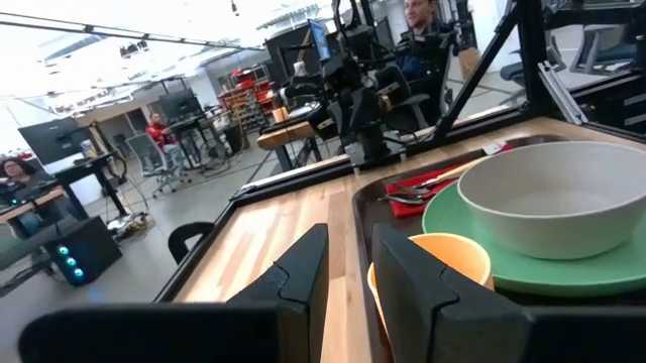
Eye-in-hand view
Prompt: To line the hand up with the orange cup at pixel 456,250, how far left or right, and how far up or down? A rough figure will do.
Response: right: 9 cm, down: 8 cm

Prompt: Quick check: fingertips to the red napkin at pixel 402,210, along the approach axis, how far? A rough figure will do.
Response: about 37 cm

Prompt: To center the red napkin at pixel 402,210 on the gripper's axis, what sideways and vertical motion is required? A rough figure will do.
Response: right: 11 cm, down: 16 cm

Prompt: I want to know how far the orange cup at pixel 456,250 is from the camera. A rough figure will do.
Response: about 26 cm

